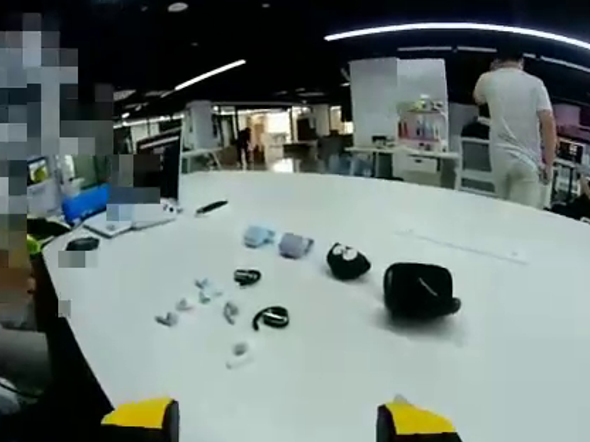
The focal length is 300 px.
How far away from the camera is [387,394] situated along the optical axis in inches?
8.51

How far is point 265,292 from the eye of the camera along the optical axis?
0.396 m

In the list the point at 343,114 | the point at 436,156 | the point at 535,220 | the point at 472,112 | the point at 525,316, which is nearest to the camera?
the point at 525,316

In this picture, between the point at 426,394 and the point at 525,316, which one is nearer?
the point at 426,394

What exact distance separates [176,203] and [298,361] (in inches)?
28.33

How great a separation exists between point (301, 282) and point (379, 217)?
0.353 m

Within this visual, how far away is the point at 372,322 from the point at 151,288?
0.329m

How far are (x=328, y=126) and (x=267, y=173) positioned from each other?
466.7cm

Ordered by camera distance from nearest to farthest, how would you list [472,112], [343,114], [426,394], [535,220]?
1. [426,394]
2. [535,220]
3. [472,112]
4. [343,114]

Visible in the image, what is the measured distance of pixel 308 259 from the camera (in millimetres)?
488

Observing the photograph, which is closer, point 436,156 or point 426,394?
point 426,394

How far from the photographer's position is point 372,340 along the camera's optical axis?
0.287 meters

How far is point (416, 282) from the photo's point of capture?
13.63 inches

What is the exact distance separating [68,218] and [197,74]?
4.687 meters

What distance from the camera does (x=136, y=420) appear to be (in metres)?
0.072

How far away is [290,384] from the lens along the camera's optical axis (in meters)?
0.237

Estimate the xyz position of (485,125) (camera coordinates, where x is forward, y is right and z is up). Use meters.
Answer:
(2.160, 1.666, 0.902)

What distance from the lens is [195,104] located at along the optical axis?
17.897 feet

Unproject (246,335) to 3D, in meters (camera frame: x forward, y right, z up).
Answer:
(0.308, -0.054, -0.124)

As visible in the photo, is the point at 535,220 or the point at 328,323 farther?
the point at 535,220

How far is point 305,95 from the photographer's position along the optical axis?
5.673 m

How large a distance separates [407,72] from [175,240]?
4.129m

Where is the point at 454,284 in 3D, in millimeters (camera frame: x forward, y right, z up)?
(384, 233, -84)
